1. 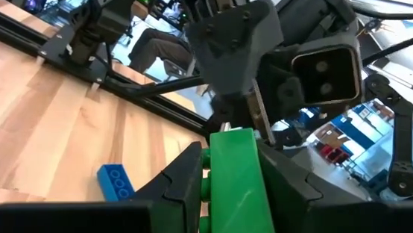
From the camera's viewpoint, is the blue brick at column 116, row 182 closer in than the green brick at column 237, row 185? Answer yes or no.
No.
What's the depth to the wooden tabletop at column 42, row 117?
0.363 metres.
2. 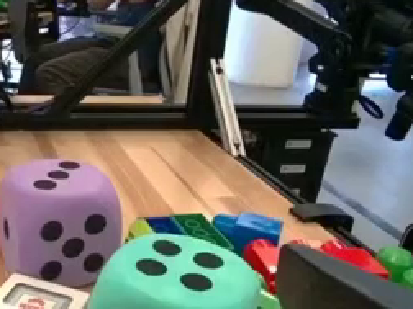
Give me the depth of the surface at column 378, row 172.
3.308 metres.
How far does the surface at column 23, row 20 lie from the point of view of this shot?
0.501 metres.
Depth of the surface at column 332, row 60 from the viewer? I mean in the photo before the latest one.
0.180 metres.
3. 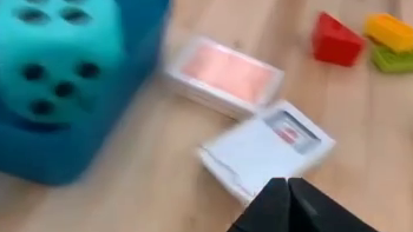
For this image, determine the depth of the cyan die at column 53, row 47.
0.257 metres.
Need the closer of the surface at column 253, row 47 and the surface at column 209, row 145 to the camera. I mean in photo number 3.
The surface at column 209, row 145.
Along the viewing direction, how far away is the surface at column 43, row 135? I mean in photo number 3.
0.229 metres.
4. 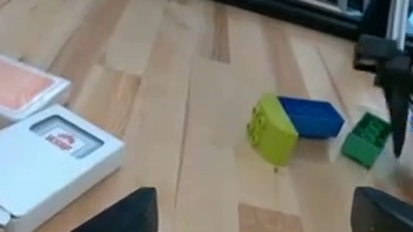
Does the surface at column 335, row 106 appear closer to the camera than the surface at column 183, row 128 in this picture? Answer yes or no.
No.
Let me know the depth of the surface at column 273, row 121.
0.355 metres.
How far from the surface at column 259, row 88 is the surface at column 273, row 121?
0.125 metres.
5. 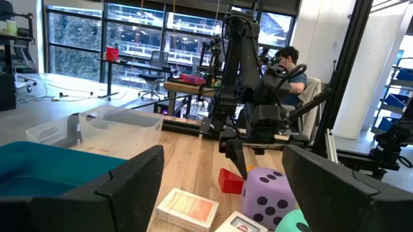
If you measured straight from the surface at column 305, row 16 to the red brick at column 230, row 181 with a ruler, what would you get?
3.807 metres.
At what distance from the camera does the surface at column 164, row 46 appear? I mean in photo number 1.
2.274 metres.
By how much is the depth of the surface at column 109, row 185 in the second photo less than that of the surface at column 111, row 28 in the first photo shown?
0.064 metres.
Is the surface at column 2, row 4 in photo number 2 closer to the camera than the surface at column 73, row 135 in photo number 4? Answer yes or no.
No.
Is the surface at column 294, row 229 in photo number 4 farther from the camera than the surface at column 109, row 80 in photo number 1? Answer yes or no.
No.
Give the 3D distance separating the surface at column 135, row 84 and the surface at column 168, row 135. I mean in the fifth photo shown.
4.134 metres.
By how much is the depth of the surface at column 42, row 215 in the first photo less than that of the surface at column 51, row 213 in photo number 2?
0.321 metres.
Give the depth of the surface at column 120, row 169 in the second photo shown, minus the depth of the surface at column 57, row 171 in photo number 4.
0.367 metres.
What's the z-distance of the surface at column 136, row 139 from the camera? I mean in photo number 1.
0.466 metres.
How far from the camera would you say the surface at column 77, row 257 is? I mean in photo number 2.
0.375 metres.
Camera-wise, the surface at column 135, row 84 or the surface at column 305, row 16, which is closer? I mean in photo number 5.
The surface at column 305, row 16.
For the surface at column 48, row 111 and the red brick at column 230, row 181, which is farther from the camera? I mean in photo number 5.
The surface at column 48, row 111.
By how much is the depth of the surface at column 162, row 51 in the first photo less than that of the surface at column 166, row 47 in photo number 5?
2.078 metres.
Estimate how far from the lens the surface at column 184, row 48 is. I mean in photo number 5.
4.327 metres.
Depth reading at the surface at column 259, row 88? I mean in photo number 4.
0.475 metres.
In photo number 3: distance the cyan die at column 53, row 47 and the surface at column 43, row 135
0.062 metres.
